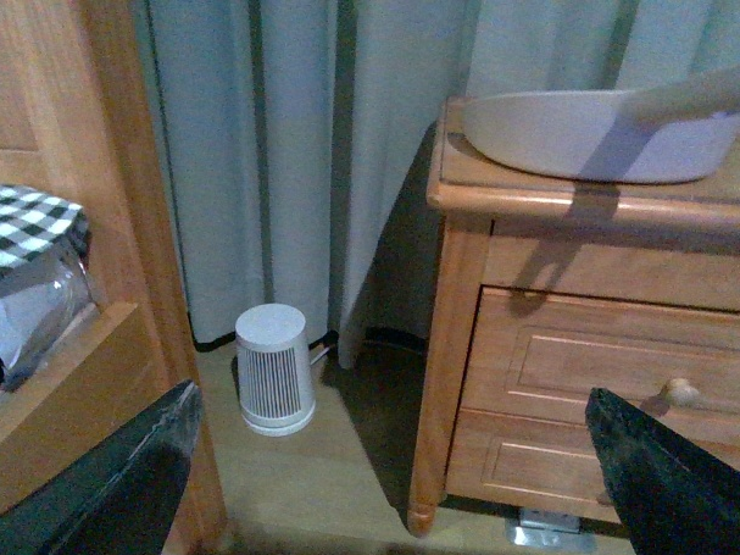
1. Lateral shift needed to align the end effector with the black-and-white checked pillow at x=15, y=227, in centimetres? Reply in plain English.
Roughly 23.1 cm to the left.
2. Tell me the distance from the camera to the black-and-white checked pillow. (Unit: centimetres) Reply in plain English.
I'd estimate 32.2 cm.
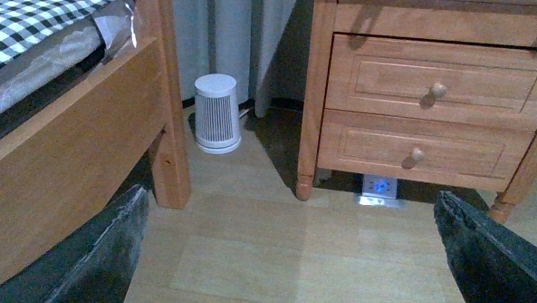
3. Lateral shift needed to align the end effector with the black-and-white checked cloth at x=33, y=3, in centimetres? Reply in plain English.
Roughly 24.0 cm to the left.
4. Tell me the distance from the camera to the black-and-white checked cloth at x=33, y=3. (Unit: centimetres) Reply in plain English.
I'd estimate 36.9 cm.
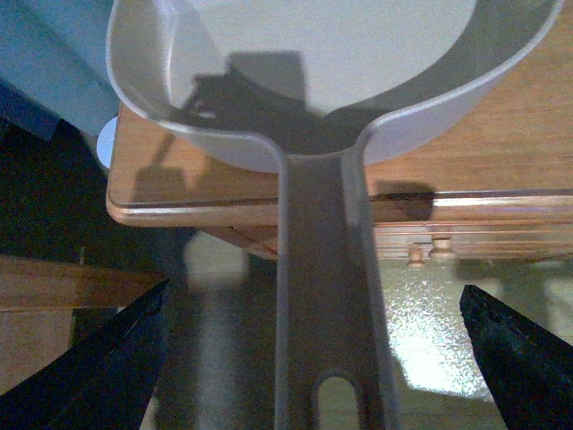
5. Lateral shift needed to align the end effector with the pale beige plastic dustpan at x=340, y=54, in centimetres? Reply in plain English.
Roughly 2.3 cm to the right.
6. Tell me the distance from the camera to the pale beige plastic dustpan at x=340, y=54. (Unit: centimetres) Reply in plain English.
I'd estimate 20.6 cm.
